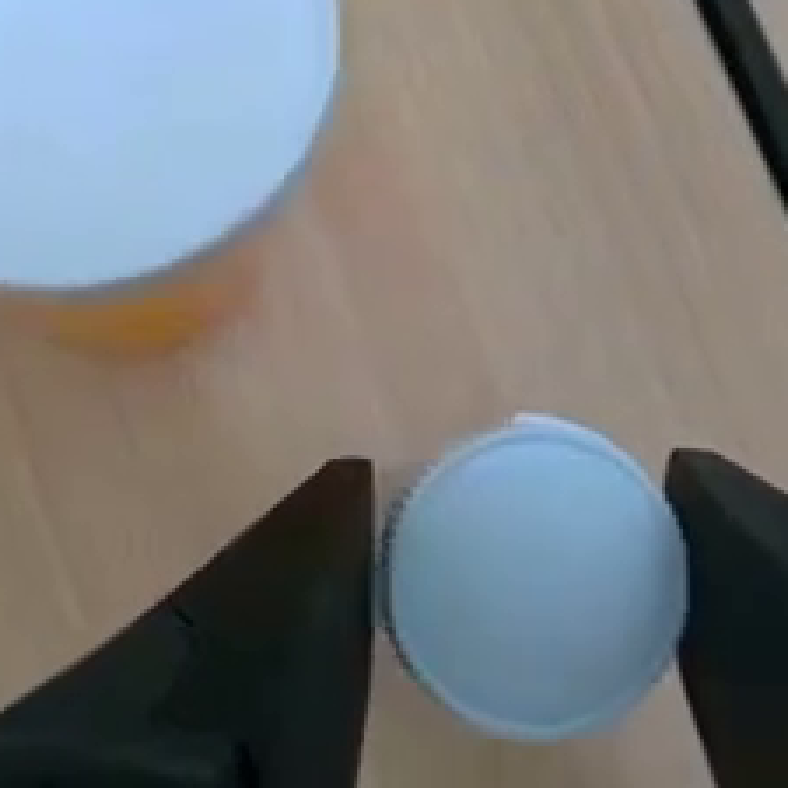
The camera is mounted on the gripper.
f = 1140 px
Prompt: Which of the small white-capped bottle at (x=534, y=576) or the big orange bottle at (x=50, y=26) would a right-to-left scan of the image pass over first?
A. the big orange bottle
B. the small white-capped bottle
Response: B.

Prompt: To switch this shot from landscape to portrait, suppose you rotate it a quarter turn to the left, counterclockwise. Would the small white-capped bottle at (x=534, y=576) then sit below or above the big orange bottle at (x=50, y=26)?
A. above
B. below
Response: A.

